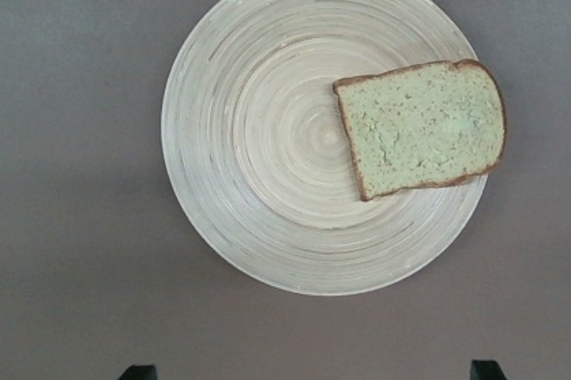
Prompt: From the camera's view, compared with the plate at pixel 254,136, is the bread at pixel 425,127 right or left?
A: right
B: left
Response: A

Prompt: Looking at this image, is the bread narrow enough for a gripper whose fingers open to 9 cm?
A: No
B: Yes
Response: A

